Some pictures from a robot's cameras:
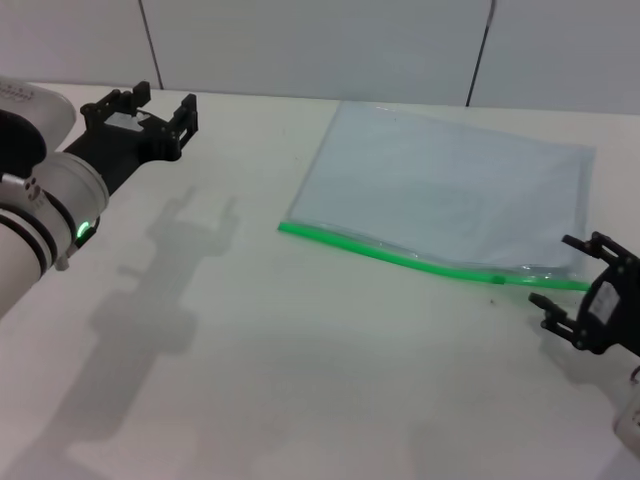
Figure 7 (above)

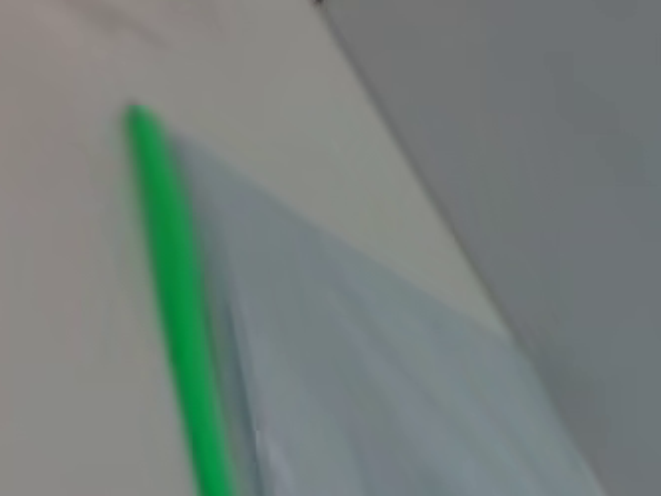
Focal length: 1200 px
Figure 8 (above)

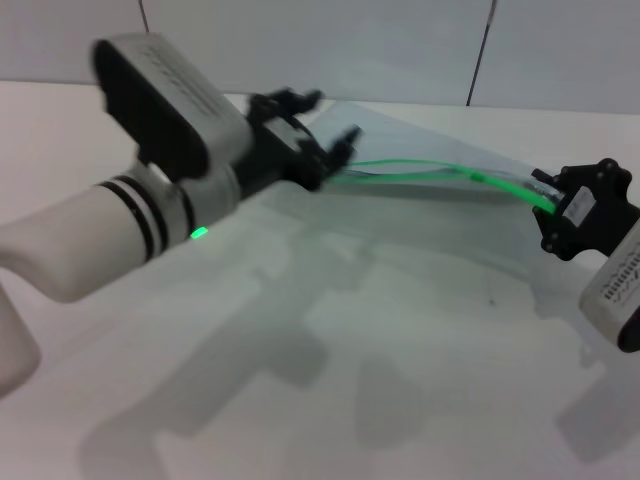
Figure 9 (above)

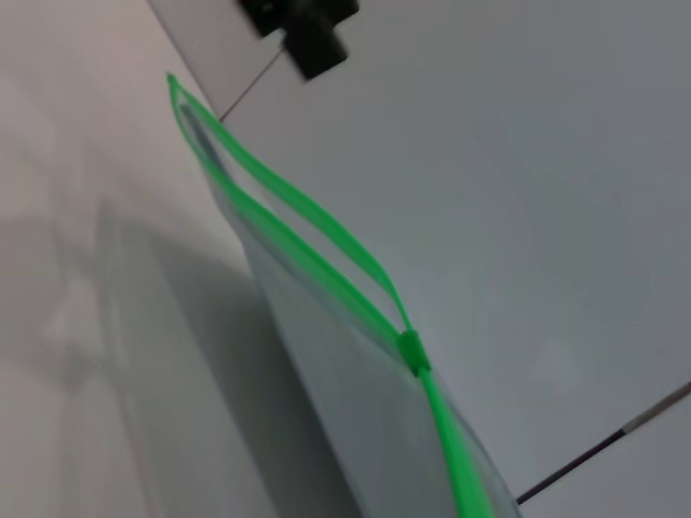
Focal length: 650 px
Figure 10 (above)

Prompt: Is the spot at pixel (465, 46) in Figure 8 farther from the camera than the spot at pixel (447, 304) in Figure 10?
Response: yes

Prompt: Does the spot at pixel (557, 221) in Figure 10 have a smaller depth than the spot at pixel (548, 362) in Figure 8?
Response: yes

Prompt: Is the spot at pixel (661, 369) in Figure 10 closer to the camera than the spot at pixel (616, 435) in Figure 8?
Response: yes

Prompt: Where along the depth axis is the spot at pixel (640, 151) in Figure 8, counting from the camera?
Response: about 55.9 centimetres

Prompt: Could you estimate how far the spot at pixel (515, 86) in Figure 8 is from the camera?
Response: about 61.1 centimetres

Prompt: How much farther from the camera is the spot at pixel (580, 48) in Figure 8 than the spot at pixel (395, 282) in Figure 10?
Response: 8.2 centimetres

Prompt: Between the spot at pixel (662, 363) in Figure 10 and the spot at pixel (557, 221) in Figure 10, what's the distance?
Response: about 11.2 centimetres

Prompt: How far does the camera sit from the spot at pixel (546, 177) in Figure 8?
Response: about 58.6 centimetres

